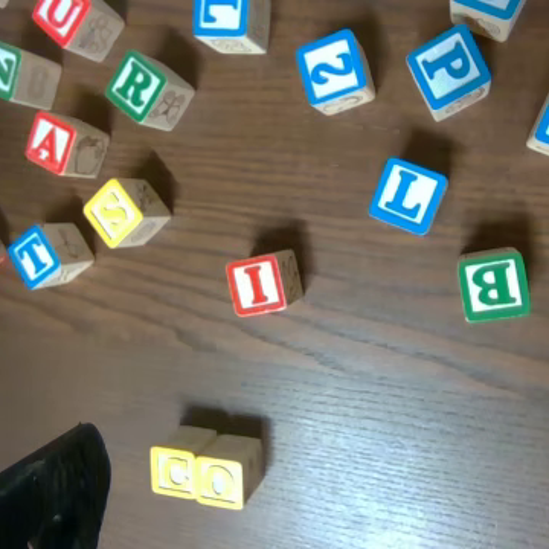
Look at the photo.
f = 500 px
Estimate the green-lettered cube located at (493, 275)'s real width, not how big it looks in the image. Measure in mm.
roughly 30 mm
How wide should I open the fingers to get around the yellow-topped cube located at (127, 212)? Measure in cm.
roughly 3.9 cm
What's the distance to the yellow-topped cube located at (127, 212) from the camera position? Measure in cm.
roughly 27.9 cm
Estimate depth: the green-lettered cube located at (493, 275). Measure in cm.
roughly 23.1 cm
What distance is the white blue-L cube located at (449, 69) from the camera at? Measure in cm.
roughly 22.6 cm
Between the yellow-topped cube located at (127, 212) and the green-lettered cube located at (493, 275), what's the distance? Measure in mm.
roughly 200 mm
